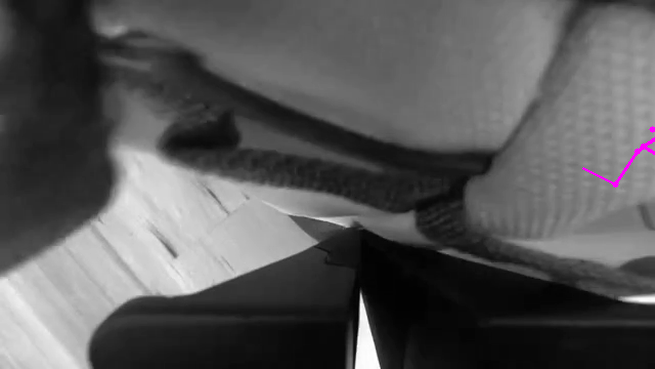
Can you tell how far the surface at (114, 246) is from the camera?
It's 13.2 cm away.
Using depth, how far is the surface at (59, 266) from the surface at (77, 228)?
They're about 1.5 cm apart.
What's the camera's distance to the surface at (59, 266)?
About 12.8 cm from the camera.
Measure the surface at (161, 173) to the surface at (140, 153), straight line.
roughly 1.2 cm
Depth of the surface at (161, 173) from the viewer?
The surface at (161, 173) sits about 13.9 cm away.
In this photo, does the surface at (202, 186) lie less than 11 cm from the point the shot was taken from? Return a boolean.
false
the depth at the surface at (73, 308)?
Somewhere near 12.7 cm.
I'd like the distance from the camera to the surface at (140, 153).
It's roughly 13.8 cm from the lens.
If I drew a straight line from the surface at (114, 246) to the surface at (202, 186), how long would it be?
The distance is about 4.1 cm.
